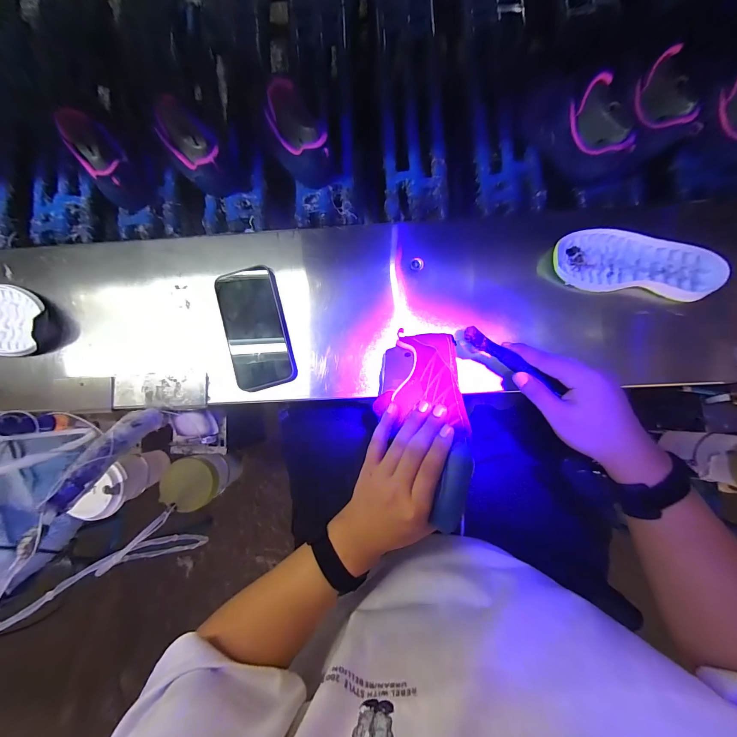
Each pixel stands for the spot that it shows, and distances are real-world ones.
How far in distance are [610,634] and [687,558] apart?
4.44 inches

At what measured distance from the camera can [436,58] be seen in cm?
52.5

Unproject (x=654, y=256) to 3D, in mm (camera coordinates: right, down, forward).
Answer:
(370, -145, 425)

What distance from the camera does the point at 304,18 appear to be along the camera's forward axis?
55.1cm

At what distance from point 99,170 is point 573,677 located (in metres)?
0.753

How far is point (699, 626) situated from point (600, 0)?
0.857m

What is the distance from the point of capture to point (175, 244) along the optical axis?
46.9cm

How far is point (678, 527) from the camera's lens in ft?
1.067

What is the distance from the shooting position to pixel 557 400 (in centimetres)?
33.7

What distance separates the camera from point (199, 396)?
0.453 metres

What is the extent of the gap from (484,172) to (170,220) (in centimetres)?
49.9

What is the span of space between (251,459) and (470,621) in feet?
3.327

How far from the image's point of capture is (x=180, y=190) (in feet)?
1.735

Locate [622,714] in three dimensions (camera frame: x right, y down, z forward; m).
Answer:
(0.166, 0.225, 0.214)

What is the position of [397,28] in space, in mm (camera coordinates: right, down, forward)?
(47, -550, 533)

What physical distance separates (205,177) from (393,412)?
1.416 feet

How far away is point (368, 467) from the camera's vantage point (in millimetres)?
342

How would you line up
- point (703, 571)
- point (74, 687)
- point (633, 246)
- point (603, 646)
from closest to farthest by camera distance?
point (603, 646) → point (703, 571) → point (633, 246) → point (74, 687)

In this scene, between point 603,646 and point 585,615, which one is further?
point 585,615

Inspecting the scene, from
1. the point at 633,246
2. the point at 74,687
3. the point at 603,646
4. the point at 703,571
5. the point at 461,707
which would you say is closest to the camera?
the point at 461,707

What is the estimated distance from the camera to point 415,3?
1.748 ft

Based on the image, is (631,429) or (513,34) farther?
(513,34)

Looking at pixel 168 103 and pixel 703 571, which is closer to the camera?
pixel 703 571
